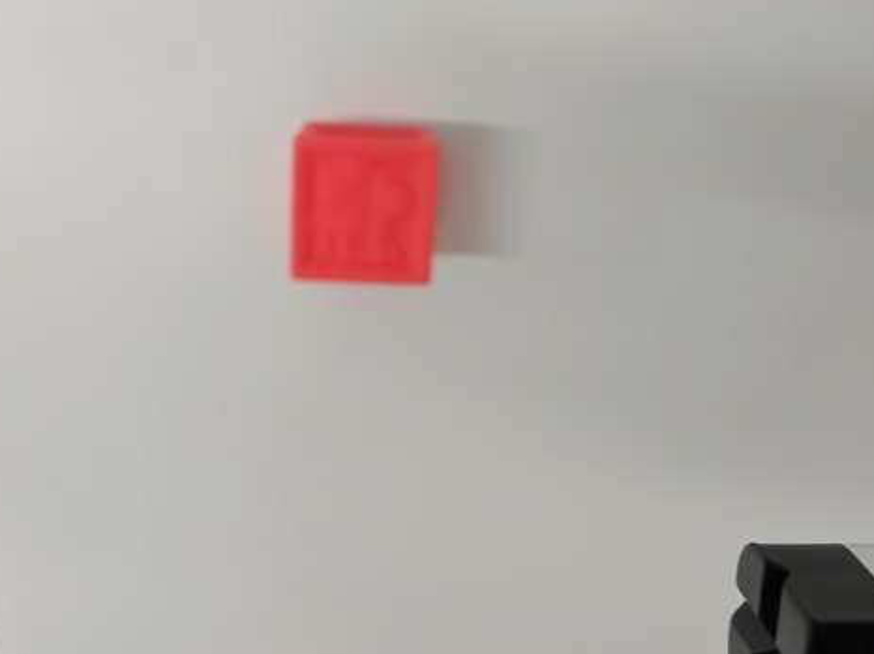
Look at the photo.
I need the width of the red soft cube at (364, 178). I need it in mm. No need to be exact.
52
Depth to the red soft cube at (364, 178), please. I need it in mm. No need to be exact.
350
